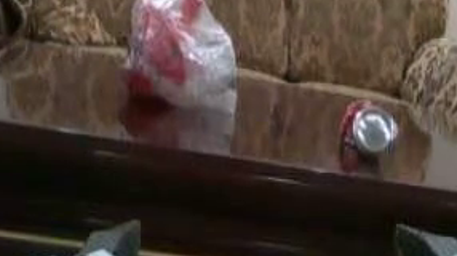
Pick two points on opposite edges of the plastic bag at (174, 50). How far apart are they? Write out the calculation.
Physical span ≈ 16.4 cm
Endpoints: (130, 50), (234, 50)
Span in the image = 234 - 130 = 104 px
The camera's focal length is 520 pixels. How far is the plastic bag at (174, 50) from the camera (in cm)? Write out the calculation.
Depth = focal length · physical span / span in the image = 520 · 16.4 / 104 = 82.0 cm
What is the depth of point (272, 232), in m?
0.647
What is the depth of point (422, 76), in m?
2.277
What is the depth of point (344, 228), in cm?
64.6
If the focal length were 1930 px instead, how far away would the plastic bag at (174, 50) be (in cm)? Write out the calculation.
Depth = focal length · physical span / span in the image = 1930 · 16.4 / 104 = 304.3 cm
